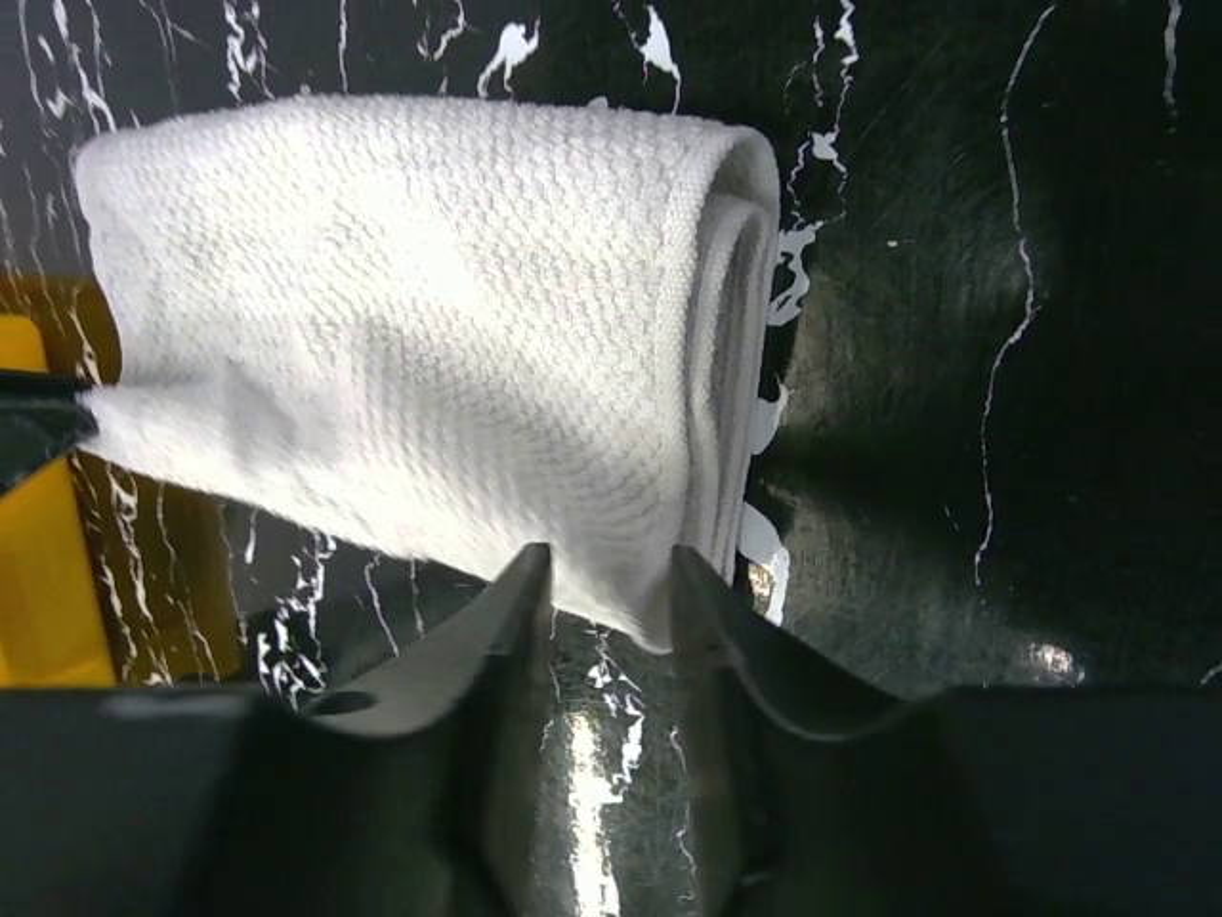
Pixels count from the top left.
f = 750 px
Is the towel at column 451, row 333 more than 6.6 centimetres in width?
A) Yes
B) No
A
